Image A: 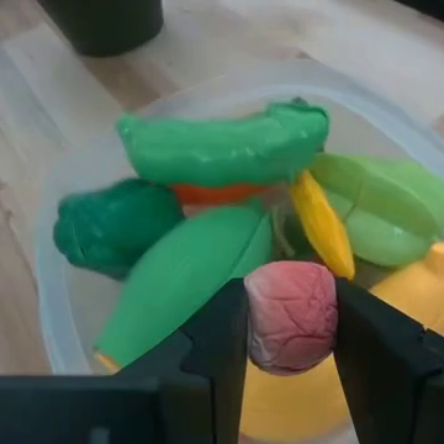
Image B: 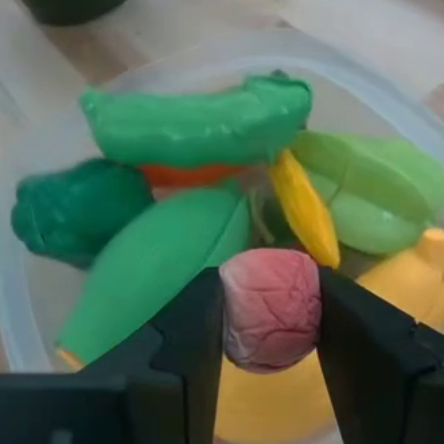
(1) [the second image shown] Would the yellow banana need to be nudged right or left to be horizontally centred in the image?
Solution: left
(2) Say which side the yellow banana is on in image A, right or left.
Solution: right
